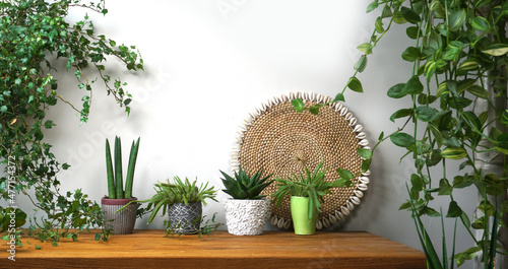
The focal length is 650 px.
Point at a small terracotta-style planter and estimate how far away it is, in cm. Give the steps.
Pixel: (120, 217)
Edges: (106, 197), (131, 232)
Size in the image = sqrt((131 - 106)^2 + (232 - 197)^2) = 43 px
Actual size: about 12.5 cm
Distance = focal length * actual size / size in the image = 650 * 12.5 / 43 = 189.0 cm
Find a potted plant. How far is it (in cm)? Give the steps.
Pixel: (118, 191)
Edges: (119, 137), (119, 233)
Size in the image = 233 - 137 = 96 px
Actual size: about 27.7 cm
Distance = focal length * actual size / size in the image = 650 * 27.7 / 96 = 187.6 cm
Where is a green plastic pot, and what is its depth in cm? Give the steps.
Pixel: (303, 216)
Edges: (297, 196), (308, 233)
Size in the image = sqrt((308 - 297)^2 + (233 - 196)^2) = 39 px
Actual size: about 11.5 cm
Distance = focal length * actual size / size in the image = 650 * 11.5 / 39 = 191.7 cm
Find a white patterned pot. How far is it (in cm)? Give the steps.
Pixel: (246, 216)
Edges: (226, 219), (269, 212)
Size in the image = sqrt((269 - 226)^2 + (219 - 212)^2) = 44 px
Actual size: about 12.8 cm
Distance = focal length * actual size / size in the image = 650 * 12.8 / 44 = 189.1 cm
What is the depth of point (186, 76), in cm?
205.7
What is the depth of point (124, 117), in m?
2.03
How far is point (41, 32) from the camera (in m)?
1.86
